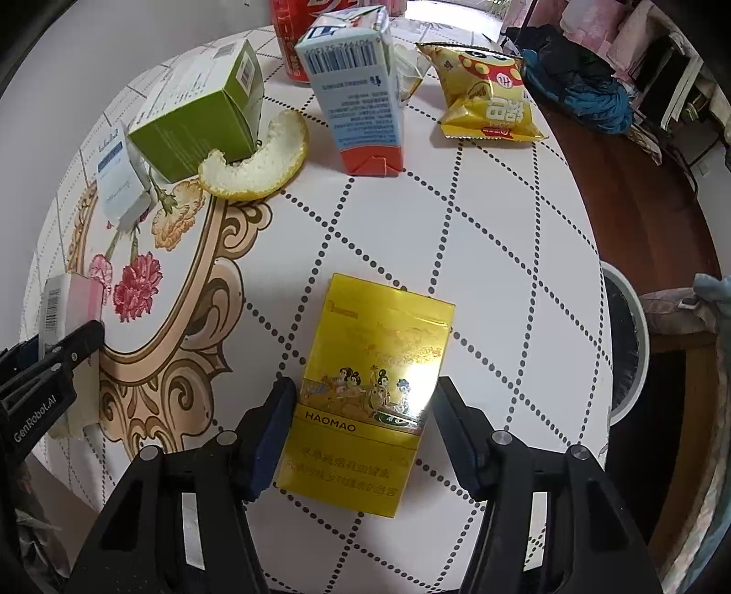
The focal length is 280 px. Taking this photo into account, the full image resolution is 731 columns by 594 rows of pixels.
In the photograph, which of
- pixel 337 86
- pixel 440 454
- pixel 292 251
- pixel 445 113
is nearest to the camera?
pixel 337 86

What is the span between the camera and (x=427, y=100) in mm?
166

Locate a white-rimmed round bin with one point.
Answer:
(636,348)

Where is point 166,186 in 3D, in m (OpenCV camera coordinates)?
(-0.141, -0.088, 0.152)

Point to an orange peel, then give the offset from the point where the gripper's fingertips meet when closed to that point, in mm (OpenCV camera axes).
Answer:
[260, 159], offset (-61, -123, 10)

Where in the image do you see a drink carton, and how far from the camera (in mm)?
(360,99), 97 mm

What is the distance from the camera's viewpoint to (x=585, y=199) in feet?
2.102

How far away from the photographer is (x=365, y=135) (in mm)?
120

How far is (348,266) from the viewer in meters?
0.136

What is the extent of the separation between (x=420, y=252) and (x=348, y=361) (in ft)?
0.222

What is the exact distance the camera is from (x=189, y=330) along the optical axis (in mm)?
130

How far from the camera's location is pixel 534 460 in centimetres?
6.1

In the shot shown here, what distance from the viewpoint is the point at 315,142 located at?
0.155 meters

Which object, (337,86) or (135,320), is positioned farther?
(135,320)

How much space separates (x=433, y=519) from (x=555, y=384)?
95 mm

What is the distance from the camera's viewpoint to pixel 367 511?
0.092m

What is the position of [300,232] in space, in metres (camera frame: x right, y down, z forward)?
(-0.033, -0.040, 0.141)

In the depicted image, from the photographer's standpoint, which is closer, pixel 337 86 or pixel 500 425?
pixel 337 86

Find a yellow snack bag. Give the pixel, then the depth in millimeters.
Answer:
[489,97], 122 millimeters

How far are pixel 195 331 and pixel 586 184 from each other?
107.5 centimetres

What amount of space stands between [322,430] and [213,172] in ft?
0.464

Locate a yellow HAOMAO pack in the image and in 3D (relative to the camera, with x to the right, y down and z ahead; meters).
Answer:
[374, 365], at (0.004, 0.021, 0.104)
